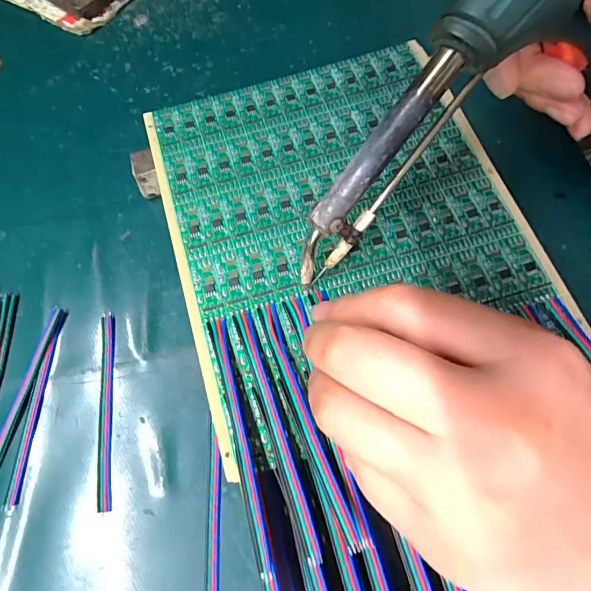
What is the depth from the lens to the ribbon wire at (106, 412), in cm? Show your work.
Edges: (107, 313), (103, 512)
Physical size across the view ≈ 10.3 cm
Apparent size = √((107 − 103)² + (512 − 313)²) = 199 px
Focal length ≈ 430 px
Distance from the camera = focal length × physical size / apparent size = 430 × 10.3 / 199 = 22.3 cm
